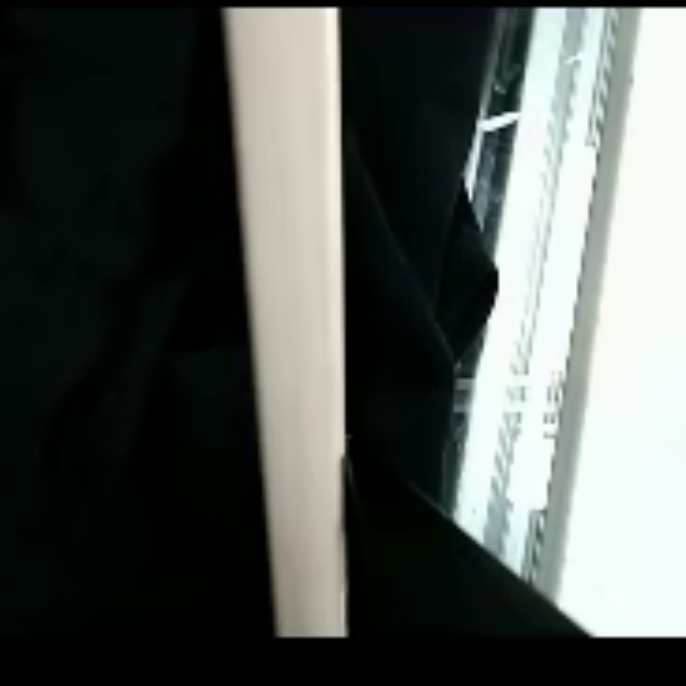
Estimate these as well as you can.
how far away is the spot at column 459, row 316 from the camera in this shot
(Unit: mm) 311 mm
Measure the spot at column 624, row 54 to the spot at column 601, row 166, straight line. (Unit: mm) 50 mm
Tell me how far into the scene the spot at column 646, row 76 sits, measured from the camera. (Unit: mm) 380 mm
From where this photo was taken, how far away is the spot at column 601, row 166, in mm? 370 mm
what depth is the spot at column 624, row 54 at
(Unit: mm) 378 mm
